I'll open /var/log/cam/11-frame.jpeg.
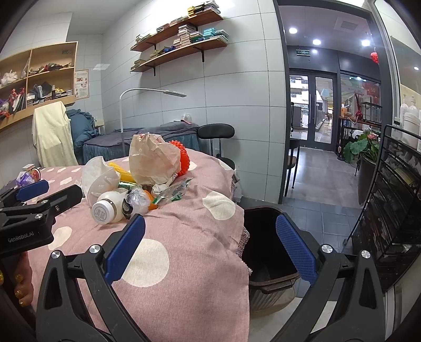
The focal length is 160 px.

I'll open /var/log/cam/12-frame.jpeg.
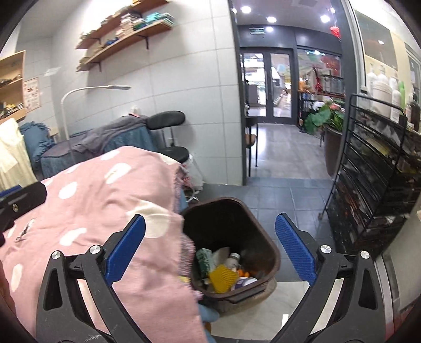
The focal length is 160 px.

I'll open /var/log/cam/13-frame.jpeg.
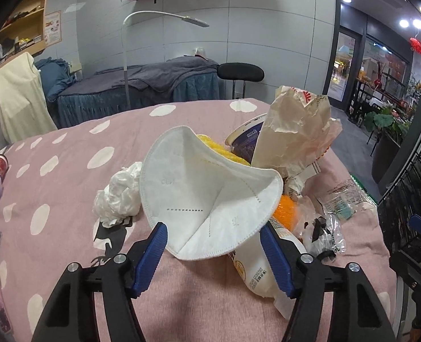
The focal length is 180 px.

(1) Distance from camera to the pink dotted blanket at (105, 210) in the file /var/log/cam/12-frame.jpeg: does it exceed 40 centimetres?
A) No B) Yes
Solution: A)
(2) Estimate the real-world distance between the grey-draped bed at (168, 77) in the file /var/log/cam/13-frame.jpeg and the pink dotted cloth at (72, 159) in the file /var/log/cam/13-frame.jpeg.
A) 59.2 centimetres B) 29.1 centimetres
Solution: A)
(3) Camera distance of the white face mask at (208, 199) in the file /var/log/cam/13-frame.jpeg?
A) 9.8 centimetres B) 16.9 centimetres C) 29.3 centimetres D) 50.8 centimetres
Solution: B)
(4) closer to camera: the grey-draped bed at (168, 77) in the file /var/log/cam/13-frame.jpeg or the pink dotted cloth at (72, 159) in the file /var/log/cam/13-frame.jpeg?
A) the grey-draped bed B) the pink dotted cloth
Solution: B)
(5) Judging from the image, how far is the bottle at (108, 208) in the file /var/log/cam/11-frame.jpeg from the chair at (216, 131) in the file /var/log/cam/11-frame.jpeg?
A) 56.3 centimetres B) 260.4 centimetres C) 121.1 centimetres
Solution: C)
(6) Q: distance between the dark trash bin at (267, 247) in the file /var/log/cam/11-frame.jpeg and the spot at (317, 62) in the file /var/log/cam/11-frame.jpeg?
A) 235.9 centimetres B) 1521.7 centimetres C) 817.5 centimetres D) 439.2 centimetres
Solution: D)
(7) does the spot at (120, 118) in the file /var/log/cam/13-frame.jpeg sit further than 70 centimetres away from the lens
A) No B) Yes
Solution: A)
